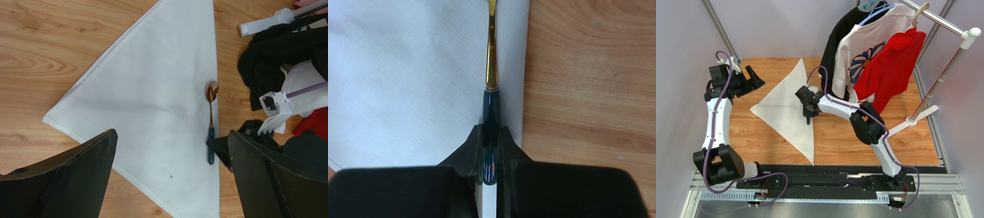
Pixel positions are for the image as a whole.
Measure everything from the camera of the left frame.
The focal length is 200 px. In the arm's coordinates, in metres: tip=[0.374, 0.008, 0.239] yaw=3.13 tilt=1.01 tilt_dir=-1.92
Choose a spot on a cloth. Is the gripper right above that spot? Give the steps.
Cloth: pixel (158, 89)
Where the gripper would land: (113, 125)
Error right in the picture ≈ 0.086 m
Error up in the picture ≈ 0.071 m
Picture right, in the arm's axes = (cos(yaw), sin(yaw)) = (cos(3.13), sin(3.13)) = (-1.000, 0.012)
Picture up, in the arm's axes = (-sin(yaw), cos(yaw)) = (-0.012, -1.000)
Move = error right · picture right + error up · picture up = 0.086 · (-1.000, 0.012) + 0.071 · (-0.012, -1.000) = (-0.087, -0.070) m
New position = tip + move = (0.374, 0.008) + (-0.087, -0.070) = (0.287, -0.062) m
Distance to move = √((-0.087)² + (-0.070)²) = 0.112 m
Lined up (within 0.02 m)? 0.112 ≥ 0.02, so no
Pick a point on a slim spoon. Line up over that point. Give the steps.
Slim spoon: pixel (210, 121)
Where the gripper would land: (113, 125)
Error right in the picture ≈ 0.216 m
Error up in the picture ≈ 0.008 m
Picture right, in the arm's axes = (cos(yaw), sin(yaw)) = (cos(3.13), sin(3.13)) = (-1.000, 0.012)
Picture up, in the arm's axes = (-sin(yaw), cos(yaw)) = (-0.012, -1.000)
Move = error right · picture right + error up · picture up = 0.216 · (-1.000, 0.012) + 0.008 · (-0.012, -1.000) = (-0.216, -0.005) m
New position = tip + move = (0.374, 0.008) + (-0.216, -0.005) = (0.158, 0.003) m
Distance to move = √((-0.216)² + (-0.005)²) = 0.216 m
Lined up before moving (within 0.02 m)? 0.216 ≥ 0.02, so no
